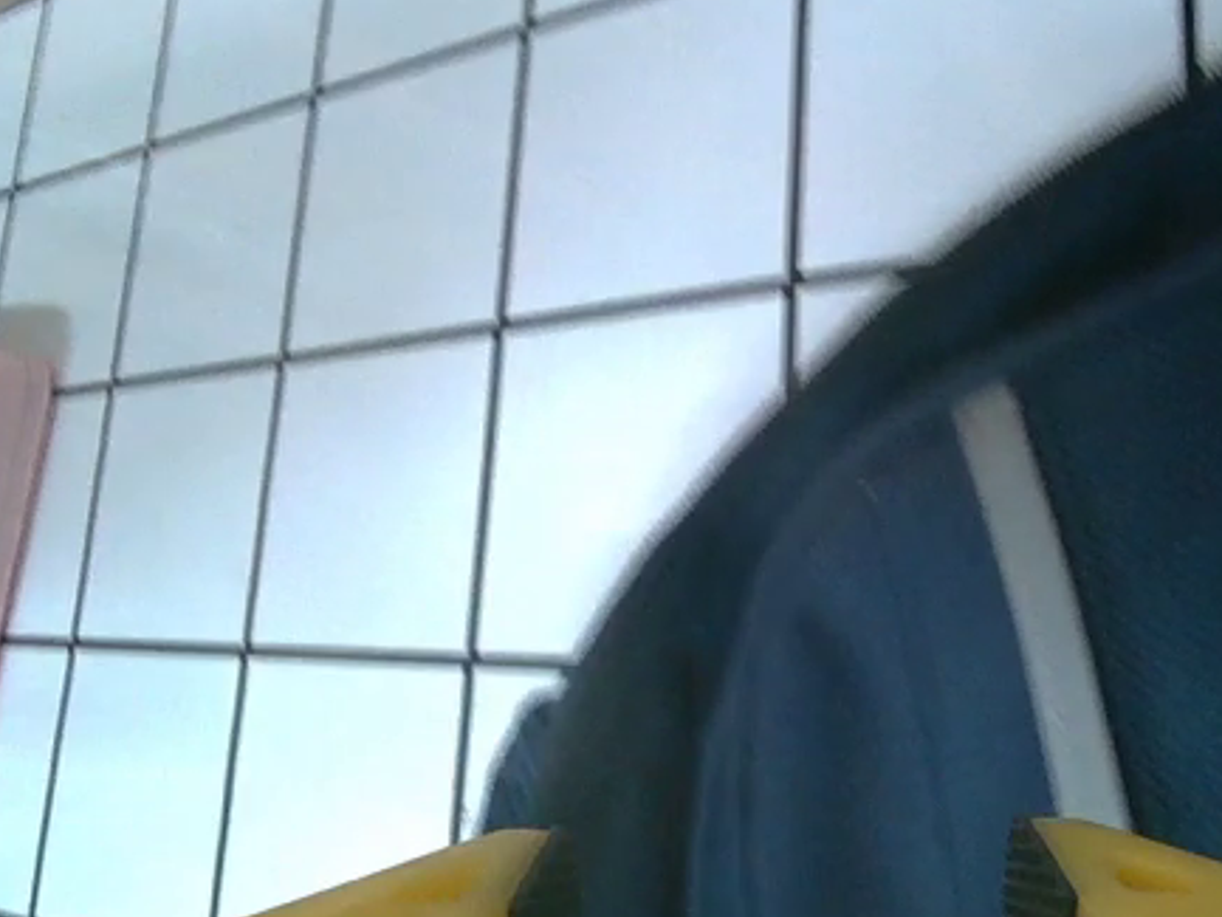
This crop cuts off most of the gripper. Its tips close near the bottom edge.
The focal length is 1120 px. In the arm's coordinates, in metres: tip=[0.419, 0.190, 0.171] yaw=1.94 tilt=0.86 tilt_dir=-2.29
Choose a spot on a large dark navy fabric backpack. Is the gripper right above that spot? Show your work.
Large dark navy fabric backpack: pixel (1220, 517)
Where the gripper would land: (1156, 821)
Error right in the picture ≈ 0.021 m
Error up in the picture ≈ 0.058 m
Picture right, in the arm's axes = (cos(yaw), sin(yaw)) = (cos(1.94), sin(1.94)) = (-0.361, 0.933)
Picture up, in the arm's axes = (-sin(yaw), cos(yaw)) = (-0.933, -0.361)
Move = error right * picture right + error up * picture up = 0.021 * (-0.361, 0.933) + 0.058 * (-0.933, -0.361) = (-0.062, -0.001) m
Target = tip + move = (0.419, 0.190) + (-0.062, -0.001) = (0.357, 0.189) m
Distance to move = sqrt((-0.062)^2 + (-0.001)^2) = 0.062 m
Lined up (within 0.02 m)? 0.062 >= 0.02, so no
